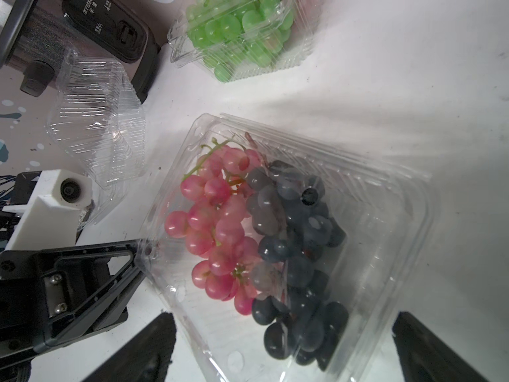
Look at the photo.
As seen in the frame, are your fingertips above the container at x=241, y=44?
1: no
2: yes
1: no

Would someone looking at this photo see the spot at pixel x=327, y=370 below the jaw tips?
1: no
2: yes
2: yes

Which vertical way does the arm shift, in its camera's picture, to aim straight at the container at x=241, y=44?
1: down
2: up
2: up

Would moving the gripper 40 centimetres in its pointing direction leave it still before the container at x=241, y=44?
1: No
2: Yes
1: No

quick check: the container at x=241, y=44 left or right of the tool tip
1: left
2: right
1: left

